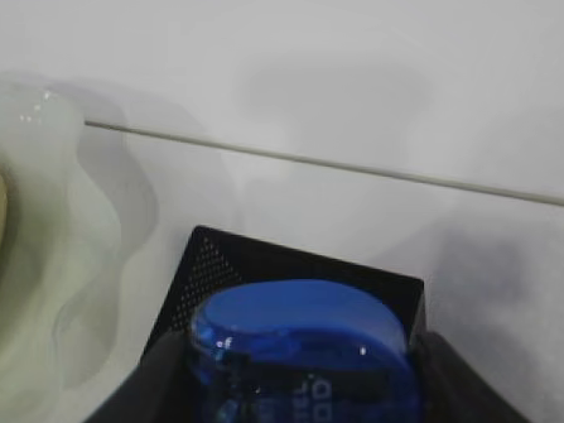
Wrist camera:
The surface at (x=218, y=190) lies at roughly 321 mm from the camera.
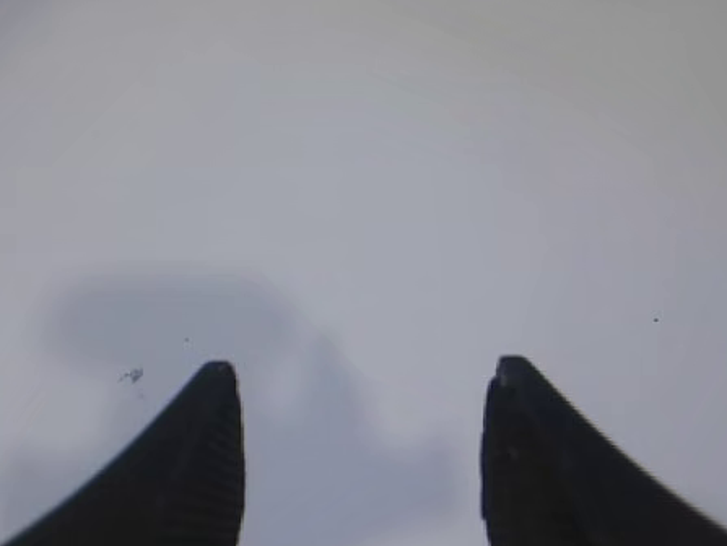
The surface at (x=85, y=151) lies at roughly 353 mm from the camera.
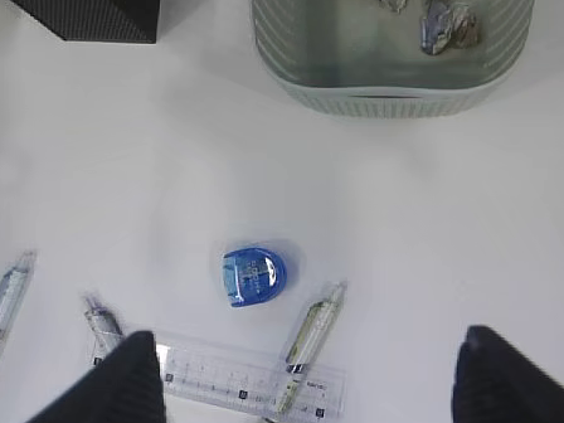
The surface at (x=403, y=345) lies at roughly 392 mm from the camera.
